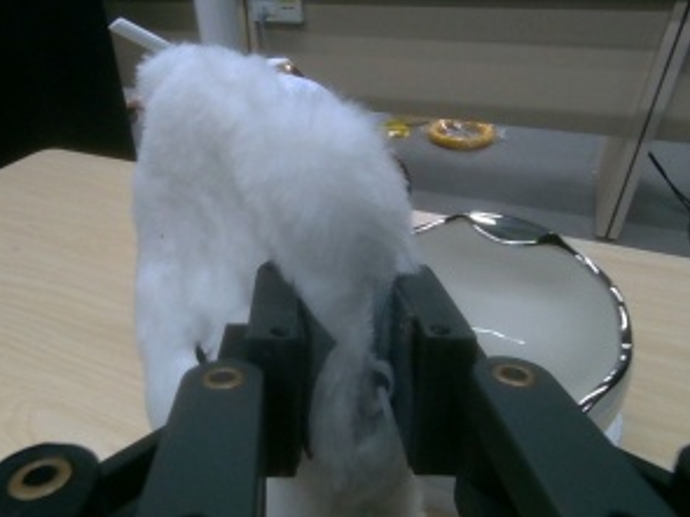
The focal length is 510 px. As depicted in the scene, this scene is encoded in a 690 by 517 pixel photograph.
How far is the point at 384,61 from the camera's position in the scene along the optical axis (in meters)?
1.652

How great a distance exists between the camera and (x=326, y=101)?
0.103 m

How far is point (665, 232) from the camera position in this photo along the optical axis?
1.619m

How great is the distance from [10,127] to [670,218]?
187.9 cm

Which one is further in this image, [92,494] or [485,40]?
[485,40]

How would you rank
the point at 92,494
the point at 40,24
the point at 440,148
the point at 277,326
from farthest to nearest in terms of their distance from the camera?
the point at 440,148 → the point at 40,24 → the point at 277,326 → the point at 92,494

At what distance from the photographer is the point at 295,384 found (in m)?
0.075

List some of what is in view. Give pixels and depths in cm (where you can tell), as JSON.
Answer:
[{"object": "bowl", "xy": [548, 298], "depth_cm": 27.1}, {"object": "fur", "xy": [253, 181]}]

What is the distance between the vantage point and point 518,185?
76.63 inches

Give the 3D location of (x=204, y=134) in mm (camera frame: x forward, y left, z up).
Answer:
(109, 31, 27)

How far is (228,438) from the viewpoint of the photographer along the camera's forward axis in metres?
0.056

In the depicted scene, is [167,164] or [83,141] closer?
[167,164]

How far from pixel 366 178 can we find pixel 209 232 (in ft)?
0.154

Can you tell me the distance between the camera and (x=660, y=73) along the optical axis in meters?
1.359

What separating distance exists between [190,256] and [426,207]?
1747mm

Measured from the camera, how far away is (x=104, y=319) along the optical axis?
1.263 ft

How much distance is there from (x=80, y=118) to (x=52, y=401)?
46.19 inches

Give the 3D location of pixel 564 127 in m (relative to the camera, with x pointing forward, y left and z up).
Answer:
(1.534, -0.628, 0.378)
